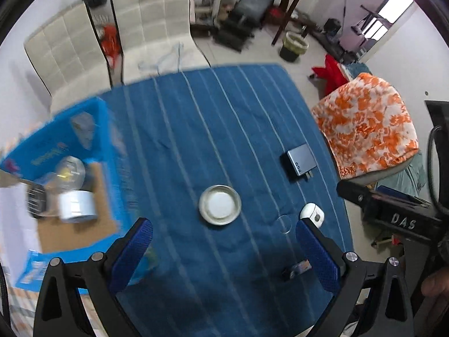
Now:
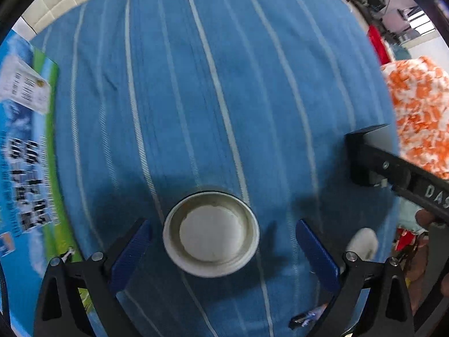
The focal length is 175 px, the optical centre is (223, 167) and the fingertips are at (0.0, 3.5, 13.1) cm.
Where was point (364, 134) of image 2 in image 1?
[287, 152]
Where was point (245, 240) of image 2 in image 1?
[234, 207]
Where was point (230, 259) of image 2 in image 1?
[229, 215]
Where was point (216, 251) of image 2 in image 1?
[222, 212]
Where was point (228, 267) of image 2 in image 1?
[229, 220]
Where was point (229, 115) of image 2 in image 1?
[220, 157]
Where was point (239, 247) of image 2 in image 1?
[232, 210]
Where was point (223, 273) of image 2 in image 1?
[226, 222]
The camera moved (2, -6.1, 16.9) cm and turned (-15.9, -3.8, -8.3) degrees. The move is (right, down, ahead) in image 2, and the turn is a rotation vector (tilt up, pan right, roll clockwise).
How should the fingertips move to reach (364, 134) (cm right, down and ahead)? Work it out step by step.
In image 1: (287, 152)
Lens distortion: too large to triangulate
Depth: about 11.6 cm
Right of the camera: about 12.6 cm
Down from the camera: about -2.9 cm
From the fingertips = (right, down, depth) - fingertips = (12.6, -2.9, 11.6) - (0.0, 3.5, 13.1) = (12.6, -6.4, -1.5) cm
Would closing now pinch that exact spot? no
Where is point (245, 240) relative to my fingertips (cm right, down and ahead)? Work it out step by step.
In image 1: (234, 207)
Lens distortion: small
With the camera's turn undone = (234, 207) rotated by (15.9, 3.8, 8.3) degrees = (243, 160)
Disparity in y = 160 - 240 = -80 px
Pixels from centre = 160 - 167 = -7 px
Depth = (focal length * move down - pixels from centre * move ahead) / disparity = (175 * (-6.1) - (-7) * 16.9) / (-80) = (-1067.5 - (-118.3)) / (-80) = -949.2 / (-80) = 11.9 cm
Right of the camera: about 1.6 cm
Down from the camera: about 5.3 cm
From the fingertips = (right, down, depth) - fingertips = (1.6, 5.3, 11.9) - (0.0, 3.5, 13.1) = (1.6, 1.8, -1.2) cm
Would closing now pinch that exact spot? maybe
